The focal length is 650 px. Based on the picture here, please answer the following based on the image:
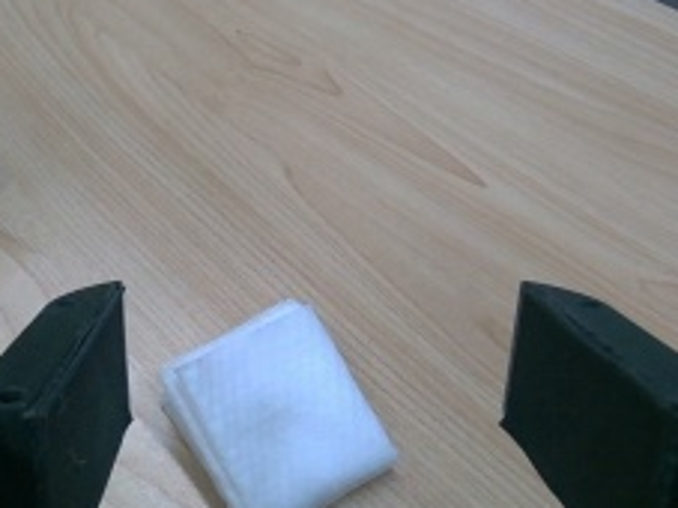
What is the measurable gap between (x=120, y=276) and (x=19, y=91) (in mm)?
107

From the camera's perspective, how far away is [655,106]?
0.304 metres

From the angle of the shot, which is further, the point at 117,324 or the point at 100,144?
the point at 100,144

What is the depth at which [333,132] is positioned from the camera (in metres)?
0.264

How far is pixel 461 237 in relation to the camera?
23.8cm

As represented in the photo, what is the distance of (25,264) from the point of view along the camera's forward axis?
0.202 meters

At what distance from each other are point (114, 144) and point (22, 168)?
35 millimetres

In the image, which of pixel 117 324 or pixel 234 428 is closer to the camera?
pixel 117 324

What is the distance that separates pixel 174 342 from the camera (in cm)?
19.3

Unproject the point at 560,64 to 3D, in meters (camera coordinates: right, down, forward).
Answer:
(0.100, -0.087, 0.315)

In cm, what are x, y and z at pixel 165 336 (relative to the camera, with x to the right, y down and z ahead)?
(-5.3, 2.5, 19.3)

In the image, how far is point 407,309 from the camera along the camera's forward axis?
0.214m

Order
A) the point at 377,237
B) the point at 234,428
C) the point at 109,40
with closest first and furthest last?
the point at 234,428
the point at 377,237
the point at 109,40

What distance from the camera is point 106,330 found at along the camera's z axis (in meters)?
0.085

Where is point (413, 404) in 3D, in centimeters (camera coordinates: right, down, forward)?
(2.1, 4.4, 19.3)

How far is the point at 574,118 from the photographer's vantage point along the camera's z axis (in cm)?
29.0

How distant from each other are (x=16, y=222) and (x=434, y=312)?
0.473ft

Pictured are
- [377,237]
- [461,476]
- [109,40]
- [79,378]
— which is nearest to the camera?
[79,378]

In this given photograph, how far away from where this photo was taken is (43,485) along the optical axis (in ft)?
0.209

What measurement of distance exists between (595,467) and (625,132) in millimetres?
236

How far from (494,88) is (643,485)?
245 mm

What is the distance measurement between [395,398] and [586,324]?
0.110 metres

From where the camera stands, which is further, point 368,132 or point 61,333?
point 368,132
